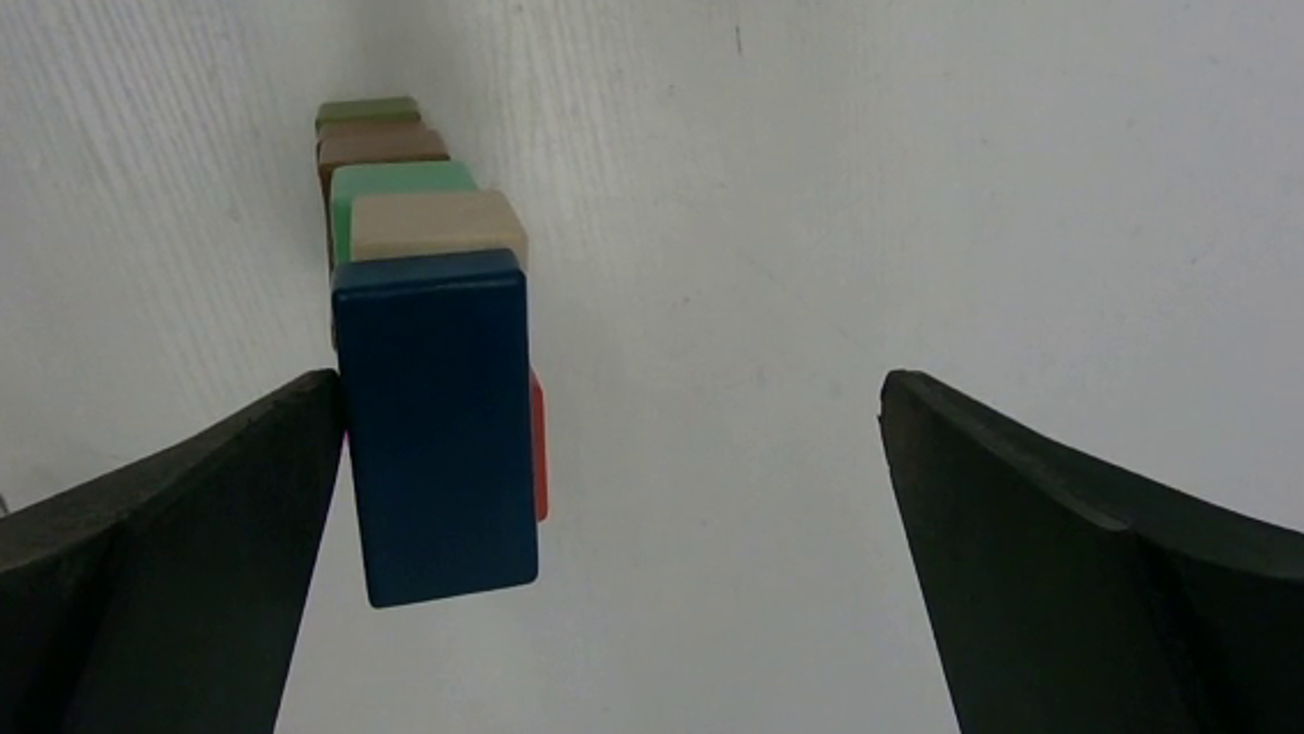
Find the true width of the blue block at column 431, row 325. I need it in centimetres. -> Looks like 2.8 centimetres.
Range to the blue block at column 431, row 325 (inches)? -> Approximately 5.5 inches.
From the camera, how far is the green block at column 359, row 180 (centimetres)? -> Approximately 18.9 centimetres.
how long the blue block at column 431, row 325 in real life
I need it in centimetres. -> That's around 5.8 centimetres.
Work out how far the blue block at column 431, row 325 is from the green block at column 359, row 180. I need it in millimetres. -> About 61 millimetres apart.
